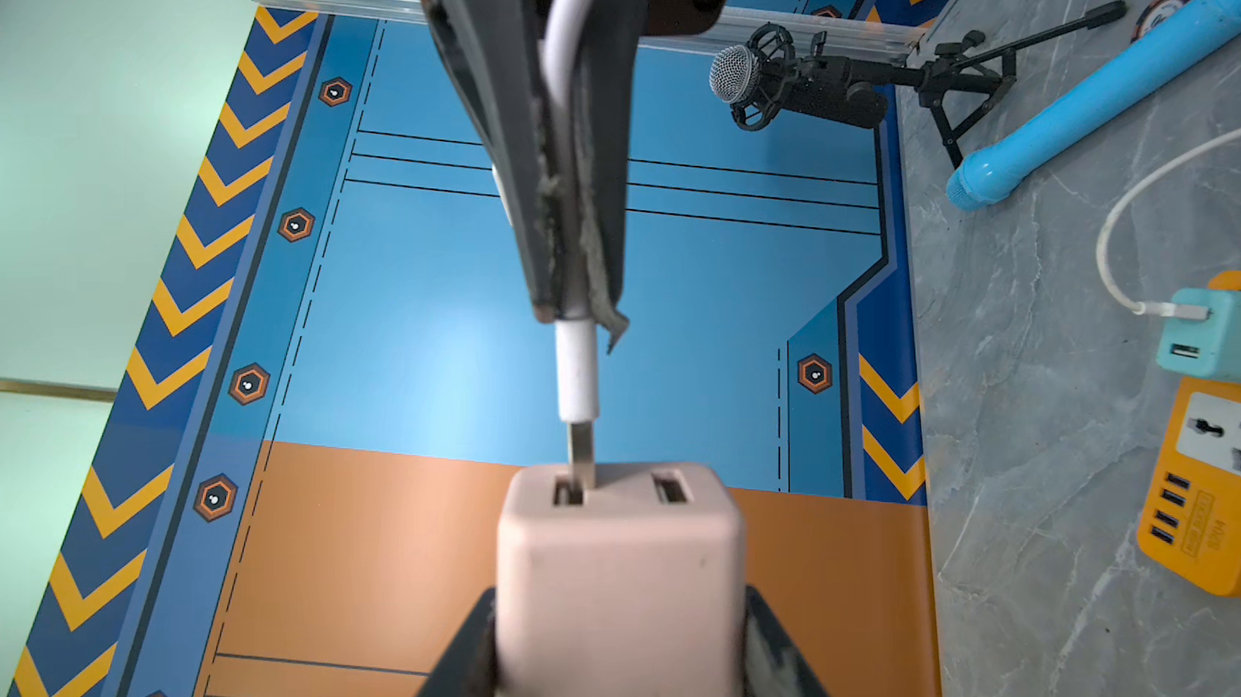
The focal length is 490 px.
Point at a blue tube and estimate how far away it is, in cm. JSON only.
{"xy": [1130, 73], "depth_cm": 33.1}
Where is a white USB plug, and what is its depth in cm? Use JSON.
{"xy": [578, 369], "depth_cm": 8.2}
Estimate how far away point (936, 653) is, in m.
0.525
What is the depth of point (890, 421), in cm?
59.6
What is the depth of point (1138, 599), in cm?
32.1
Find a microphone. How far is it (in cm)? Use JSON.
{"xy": [771, 80], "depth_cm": 50.9}
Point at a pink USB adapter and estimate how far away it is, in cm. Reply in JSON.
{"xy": [621, 555], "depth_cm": 7.3}
